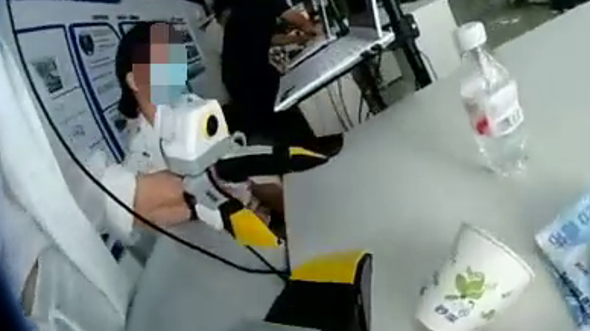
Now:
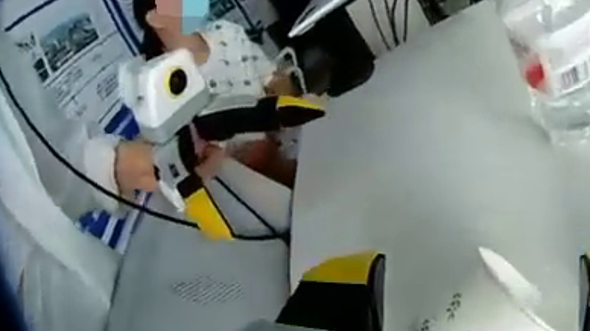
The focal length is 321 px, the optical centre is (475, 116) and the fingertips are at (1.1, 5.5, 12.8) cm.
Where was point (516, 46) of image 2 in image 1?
[468, 107]
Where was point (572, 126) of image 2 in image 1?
[509, 159]
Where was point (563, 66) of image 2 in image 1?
[499, 116]
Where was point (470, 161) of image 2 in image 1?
[437, 194]
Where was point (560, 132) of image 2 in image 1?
[501, 166]
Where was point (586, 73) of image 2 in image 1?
[514, 121]
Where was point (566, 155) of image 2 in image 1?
[507, 181]
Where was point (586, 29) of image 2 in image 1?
[512, 93]
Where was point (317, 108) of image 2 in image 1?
[320, 157]
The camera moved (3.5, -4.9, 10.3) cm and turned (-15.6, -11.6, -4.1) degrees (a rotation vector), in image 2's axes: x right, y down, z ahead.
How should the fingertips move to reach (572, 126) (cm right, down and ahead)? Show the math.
Match in image 1: (509, 159)
Lens distortion: small
Corrected for the turn = (509, 159) rotated by (15.6, 11.6, 4.1) degrees = (577, 76)
Parallax in y = 76 - 126 = -50 px
Pixels from centre = 76 - 116 = -40 px
Depth = (focal length · move down - pixels from centre · move ahead) / parallax = (321 · (-4.9) - (-40) · 10.3) / (-50) = (-1572.9 - (-412)) / (-50) = -1160.9 / (-50) = 23.2 cm
Right of the camera ≈ 7.2 cm
Down from the camera ≈ 0.7 cm
From the fingertips = (right, down, depth) - fingertips = (7.2, 0.7, 23.2) - (1.1, 5.5, 12.8) = (6.1, -4.8, 10.4) cm
Would the fingertips close on that exact spot? no
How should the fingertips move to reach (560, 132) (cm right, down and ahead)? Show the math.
Match in image 1: (501, 166)
Lens distortion: small
Corrected for the turn = (501, 166) rotated by (15.6, 11.6, 4.1) degrees = (568, 82)
Parallax in y = 82 - 132 = -50 px
Pixels from centre = 82 - 116 = -34 px
Depth = (focal length · move down - pixels from centre · move ahead) / parallax = (321 · (-4.9) - (-34) · 10.3) / (-50) = (-1572.9 - (-350.2)) / (-50) = -1222.7 / (-50) = 24.5 cm
Right of the camera = (x - centre x) · depth / focal length = (560 - 475) · 24.5 / 321 = 6.5 cm
Down from the camera = (y - centre y) · depth / focal length = (132 - 116) · 24.5 / 321 = 1.2 cm
From the fingertips = (right, down, depth) - fingertips = (6.5, 1.2, 24.5) - (1.1, 5.5, 12.8) = (5.4, -4.3, 11.7) cm
Would the fingertips close on that exact spot? no
